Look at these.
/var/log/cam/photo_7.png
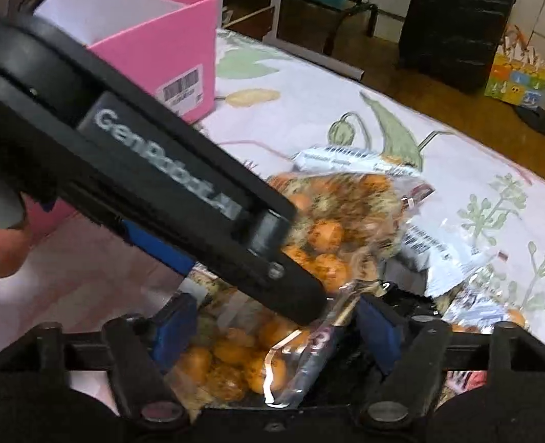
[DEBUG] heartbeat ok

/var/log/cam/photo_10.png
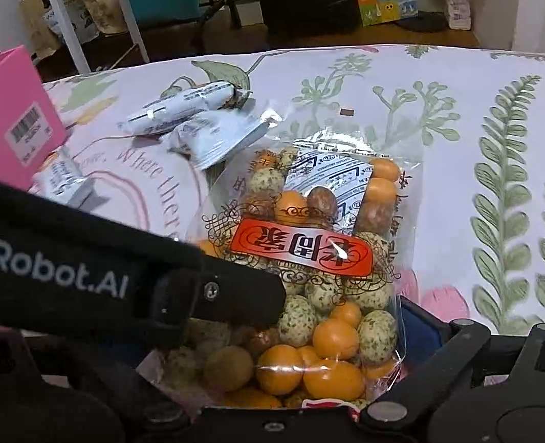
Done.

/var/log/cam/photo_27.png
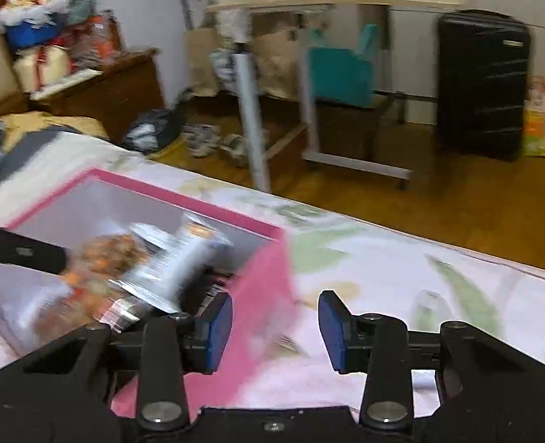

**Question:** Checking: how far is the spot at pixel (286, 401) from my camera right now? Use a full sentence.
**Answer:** From where the picture was taken, the spot at pixel (286, 401) is about 29 cm away.

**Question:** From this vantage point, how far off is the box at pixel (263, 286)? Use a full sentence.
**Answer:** The box at pixel (263, 286) is at a depth of 28 cm.

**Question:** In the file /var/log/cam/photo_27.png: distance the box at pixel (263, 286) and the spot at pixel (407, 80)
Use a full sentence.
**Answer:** The vector from the box at pixel (263, 286) to the spot at pixel (407, 80) has a length of 144 cm.

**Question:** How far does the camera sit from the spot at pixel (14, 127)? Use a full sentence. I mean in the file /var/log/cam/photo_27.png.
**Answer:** Looking through the camera, the spot at pixel (14, 127) is about 93 cm away.

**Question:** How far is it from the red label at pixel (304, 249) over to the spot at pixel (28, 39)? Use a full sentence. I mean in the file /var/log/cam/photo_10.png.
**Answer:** From the red label at pixel (304, 249) to the spot at pixel (28, 39) it is 201 cm.

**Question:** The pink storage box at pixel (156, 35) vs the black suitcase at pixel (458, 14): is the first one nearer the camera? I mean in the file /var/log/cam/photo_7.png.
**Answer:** Yes

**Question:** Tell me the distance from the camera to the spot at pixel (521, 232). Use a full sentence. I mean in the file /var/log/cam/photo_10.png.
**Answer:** The spot at pixel (521, 232) sits 17 cm from the camera.

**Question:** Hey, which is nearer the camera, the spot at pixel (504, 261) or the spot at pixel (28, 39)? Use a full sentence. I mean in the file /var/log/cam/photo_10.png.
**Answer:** Checking the spot at pixel (504, 261) against the spot at pixel (28, 39), the one with less depth is the spot at pixel (504, 261).

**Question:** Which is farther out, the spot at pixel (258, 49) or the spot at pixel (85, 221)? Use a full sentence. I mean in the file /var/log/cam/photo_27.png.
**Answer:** Of the spot at pixel (258, 49) and the spot at pixel (85, 221), the camera is farther from the spot at pixel (258, 49).

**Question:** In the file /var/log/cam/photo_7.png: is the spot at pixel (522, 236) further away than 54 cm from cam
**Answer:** No

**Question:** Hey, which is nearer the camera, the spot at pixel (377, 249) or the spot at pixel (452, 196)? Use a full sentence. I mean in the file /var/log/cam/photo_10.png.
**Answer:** Of the spot at pixel (452, 196) and the spot at pixel (377, 249), the one nearer the lens is the spot at pixel (377, 249).

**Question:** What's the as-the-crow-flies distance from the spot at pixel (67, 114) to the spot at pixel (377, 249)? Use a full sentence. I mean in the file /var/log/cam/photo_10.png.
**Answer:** The actual distance between the spot at pixel (67, 114) and the spot at pixel (377, 249) is close to 38 cm.

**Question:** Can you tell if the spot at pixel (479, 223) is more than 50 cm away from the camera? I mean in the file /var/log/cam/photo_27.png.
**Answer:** Yes

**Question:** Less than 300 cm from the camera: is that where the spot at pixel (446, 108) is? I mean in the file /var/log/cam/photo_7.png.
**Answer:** Yes

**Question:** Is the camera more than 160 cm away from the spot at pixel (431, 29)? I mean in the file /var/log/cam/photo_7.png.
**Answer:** No

